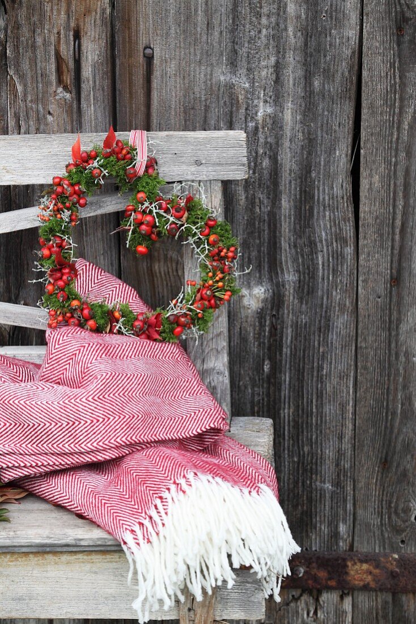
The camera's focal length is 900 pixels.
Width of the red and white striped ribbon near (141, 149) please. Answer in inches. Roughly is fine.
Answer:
about 1 inch
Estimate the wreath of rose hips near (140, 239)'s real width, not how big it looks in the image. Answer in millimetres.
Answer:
about 296 millimetres
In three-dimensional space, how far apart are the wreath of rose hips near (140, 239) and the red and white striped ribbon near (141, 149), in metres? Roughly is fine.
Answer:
about 0.14 metres
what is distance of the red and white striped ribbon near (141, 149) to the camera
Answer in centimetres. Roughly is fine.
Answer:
about 128 centimetres
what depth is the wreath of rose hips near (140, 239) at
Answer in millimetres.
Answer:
about 1339 millimetres
